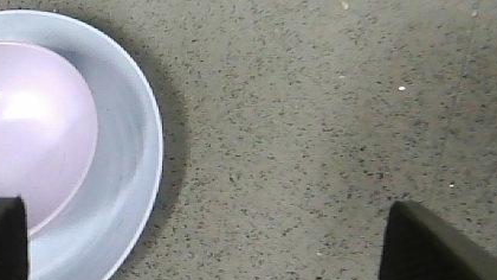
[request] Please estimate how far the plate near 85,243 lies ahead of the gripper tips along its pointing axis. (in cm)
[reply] about 21.6 cm
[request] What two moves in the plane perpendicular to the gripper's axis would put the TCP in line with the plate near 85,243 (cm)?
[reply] left: 7.9 cm, down: 15.1 cm
